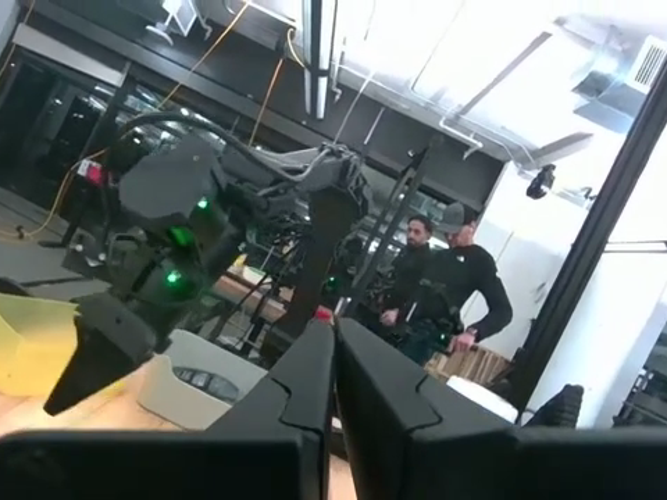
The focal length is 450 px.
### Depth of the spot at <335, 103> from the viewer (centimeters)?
472.7 centimeters or so.

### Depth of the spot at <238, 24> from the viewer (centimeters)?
451.3 centimeters or so.

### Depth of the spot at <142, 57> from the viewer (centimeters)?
454.9 centimeters or so.

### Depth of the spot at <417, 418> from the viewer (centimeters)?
6.2 centimeters or so.

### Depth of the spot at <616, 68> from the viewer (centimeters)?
269.5 centimeters or so.

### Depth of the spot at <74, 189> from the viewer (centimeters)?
445.7 centimeters or so.

